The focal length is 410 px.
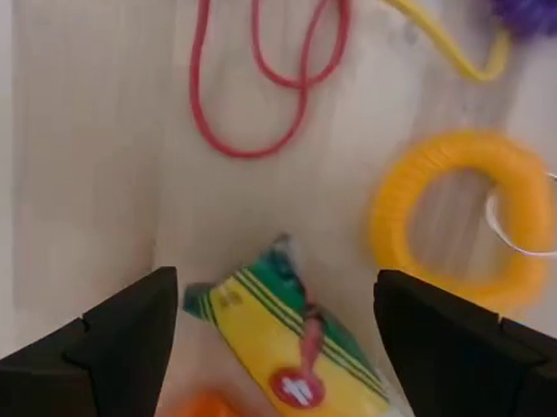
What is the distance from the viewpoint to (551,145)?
0.113 metres

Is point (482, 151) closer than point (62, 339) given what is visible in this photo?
No

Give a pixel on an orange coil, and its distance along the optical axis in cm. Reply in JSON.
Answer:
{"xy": [465, 217], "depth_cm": 11.7}

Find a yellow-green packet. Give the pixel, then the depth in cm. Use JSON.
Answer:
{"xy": [306, 352], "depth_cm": 9.9}

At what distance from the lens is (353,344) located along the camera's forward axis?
10.6 cm

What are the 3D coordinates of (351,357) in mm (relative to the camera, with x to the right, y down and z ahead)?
(18, 37, 103)

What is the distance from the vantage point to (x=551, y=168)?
0.375 feet

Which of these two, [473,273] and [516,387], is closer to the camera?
[516,387]

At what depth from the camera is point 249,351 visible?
99 mm

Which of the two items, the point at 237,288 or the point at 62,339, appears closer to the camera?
the point at 62,339

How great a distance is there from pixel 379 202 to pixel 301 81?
0.038 metres

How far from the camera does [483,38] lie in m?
0.106

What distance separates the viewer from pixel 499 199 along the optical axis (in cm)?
11.5

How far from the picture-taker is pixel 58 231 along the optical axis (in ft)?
0.377

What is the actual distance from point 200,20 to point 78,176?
0.055m

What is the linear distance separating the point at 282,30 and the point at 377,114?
33mm

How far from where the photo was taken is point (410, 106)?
0.110m

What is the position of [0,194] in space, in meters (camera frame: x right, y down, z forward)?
(-0.082, -0.004, 0.112)

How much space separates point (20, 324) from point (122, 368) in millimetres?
81
